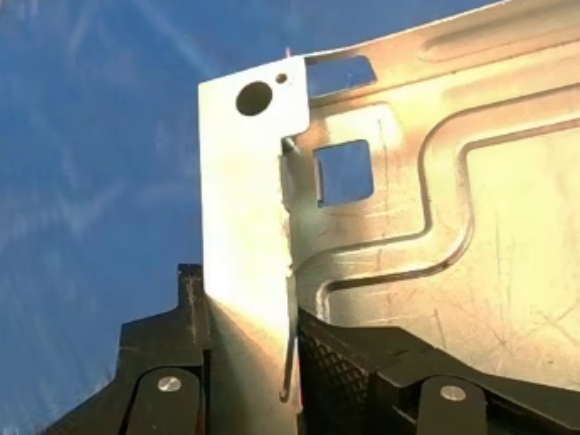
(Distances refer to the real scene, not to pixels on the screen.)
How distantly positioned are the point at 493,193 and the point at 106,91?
0.568 feet

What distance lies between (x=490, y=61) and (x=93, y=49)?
183mm

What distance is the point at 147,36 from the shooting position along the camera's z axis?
1.054 feet

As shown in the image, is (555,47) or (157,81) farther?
(157,81)

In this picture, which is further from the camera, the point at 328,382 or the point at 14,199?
the point at 14,199

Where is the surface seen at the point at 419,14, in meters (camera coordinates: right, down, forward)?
(0.053, -0.086, 0.334)

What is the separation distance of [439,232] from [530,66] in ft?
0.15

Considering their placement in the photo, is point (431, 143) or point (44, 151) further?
point (44, 151)

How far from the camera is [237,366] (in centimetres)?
14.6

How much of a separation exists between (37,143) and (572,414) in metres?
0.22

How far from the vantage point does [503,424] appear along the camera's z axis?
0.12 metres

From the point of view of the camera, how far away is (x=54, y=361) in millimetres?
207

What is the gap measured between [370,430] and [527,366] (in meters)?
0.05

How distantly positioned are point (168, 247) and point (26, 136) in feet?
0.28

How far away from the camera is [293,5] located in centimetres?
33.7

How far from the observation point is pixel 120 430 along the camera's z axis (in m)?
0.11

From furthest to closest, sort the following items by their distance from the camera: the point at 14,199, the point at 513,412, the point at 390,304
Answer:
the point at 14,199 > the point at 390,304 > the point at 513,412

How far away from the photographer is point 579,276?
168mm

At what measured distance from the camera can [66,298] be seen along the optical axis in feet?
0.73

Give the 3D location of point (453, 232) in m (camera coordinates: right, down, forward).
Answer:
(0.037, 0.004, 0.179)

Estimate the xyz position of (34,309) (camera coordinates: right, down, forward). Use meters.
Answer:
(-0.080, 0.029, 0.220)

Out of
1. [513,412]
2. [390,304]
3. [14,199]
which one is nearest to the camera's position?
[513,412]

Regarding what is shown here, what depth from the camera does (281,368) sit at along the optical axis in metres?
0.14
